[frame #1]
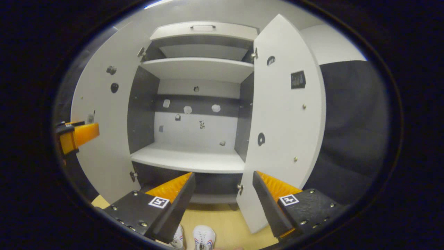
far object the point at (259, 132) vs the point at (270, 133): the point at (259, 132)
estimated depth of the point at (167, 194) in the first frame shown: 8.1 centimetres
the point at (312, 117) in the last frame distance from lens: 12.4 centimetres
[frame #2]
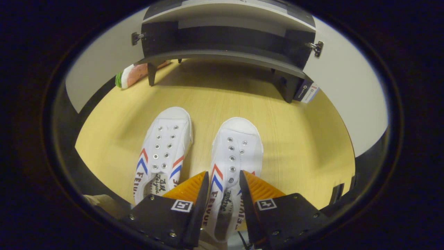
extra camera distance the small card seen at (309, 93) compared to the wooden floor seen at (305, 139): 5.7 centimetres
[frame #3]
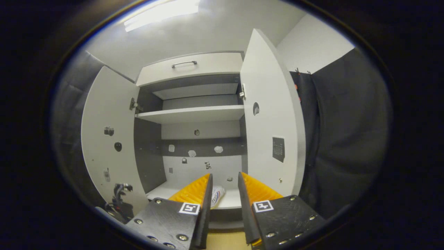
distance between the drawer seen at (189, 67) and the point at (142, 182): 61.5 centimetres
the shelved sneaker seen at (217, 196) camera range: 39.5 centimetres
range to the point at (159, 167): 55.8 centimetres
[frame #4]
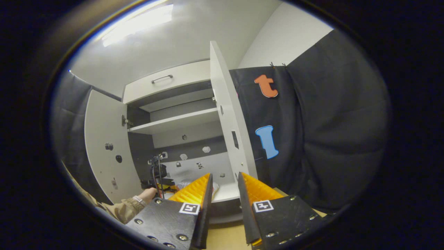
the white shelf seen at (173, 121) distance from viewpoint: 47.7 centimetres
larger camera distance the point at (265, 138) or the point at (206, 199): the point at (265, 138)
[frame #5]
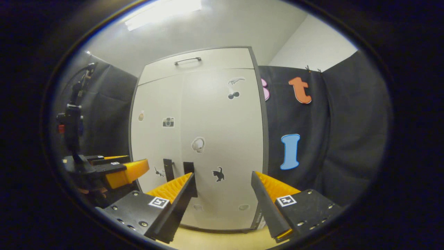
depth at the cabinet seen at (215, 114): 31.8 centimetres
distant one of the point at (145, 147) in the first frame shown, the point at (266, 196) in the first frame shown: the point at (145, 147) in the first frame shown
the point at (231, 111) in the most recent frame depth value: 31.9 centimetres
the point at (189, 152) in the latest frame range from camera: 30.5 centimetres
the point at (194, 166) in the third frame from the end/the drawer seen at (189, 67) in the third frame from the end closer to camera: the drawer seen at (189, 67) in the third frame from the end
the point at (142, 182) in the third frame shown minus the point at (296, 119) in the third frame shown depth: 24.0 centimetres
